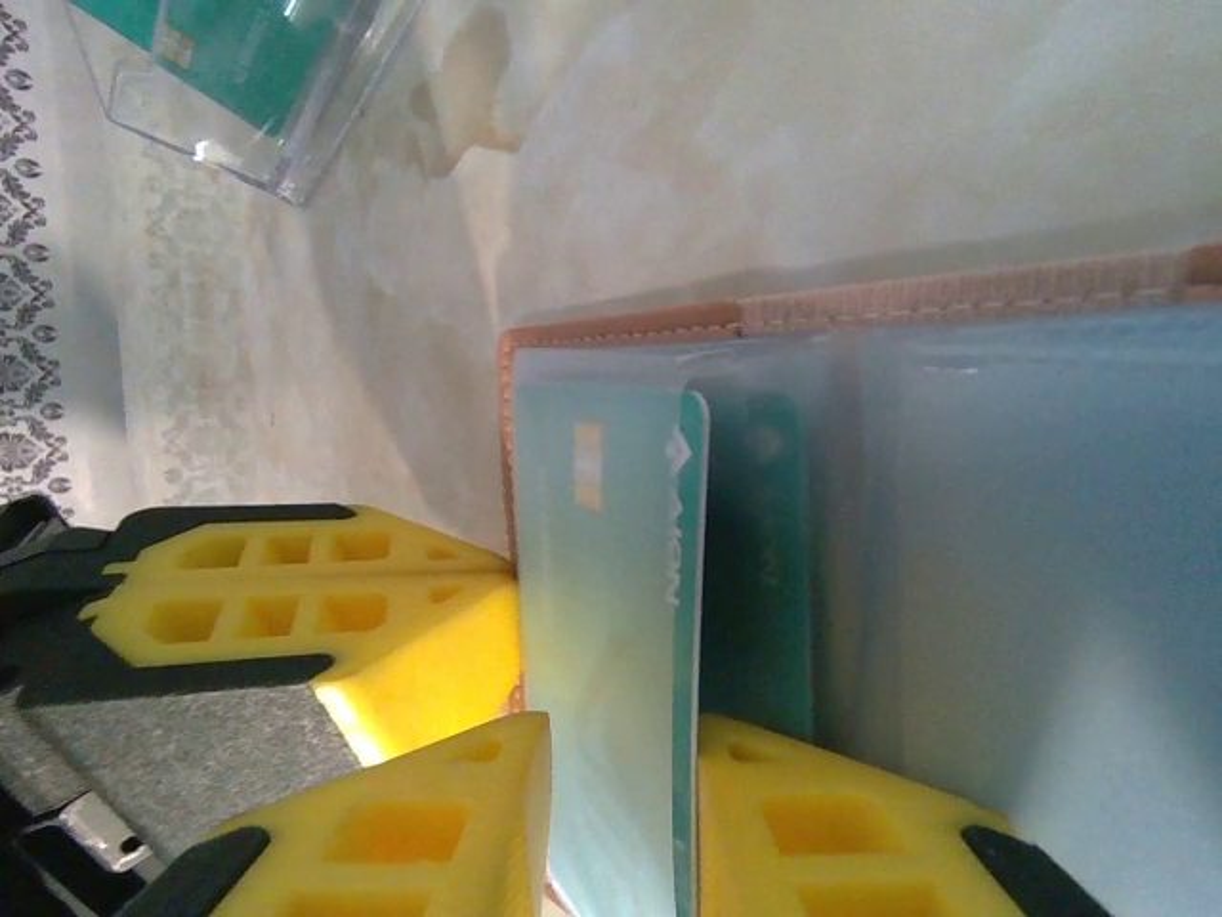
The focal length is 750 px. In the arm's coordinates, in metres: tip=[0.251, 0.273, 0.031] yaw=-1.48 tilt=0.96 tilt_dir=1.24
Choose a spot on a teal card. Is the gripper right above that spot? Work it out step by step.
Teal card: at (602, 633)
Where the gripper would land: (624, 747)
Error right in the image ~ -0.006 m
Error up in the image ~ 0.013 m
Image right, in the arm's axes = (cos(yaw), sin(yaw)) = (cos(-1.48), sin(-1.48)) = (0.091, -0.996)
Image up, in the arm's axes = (-sin(yaw), cos(yaw)) = (0.996, 0.091)
Move = error right * image right + error up * image up = -0.006 * (0.091, -0.996) + 0.013 * (0.996, 0.091) = (0.012, 0.007) m
Target = tip + move = (0.251, 0.273) + (0.012, 0.007) = (0.263, 0.280) m
Length of the move = sqrt(0.012**2 + 0.007**2) = 0.014 m
Lined up (within 0.02 m)? 0.014 < 0.02, so yes
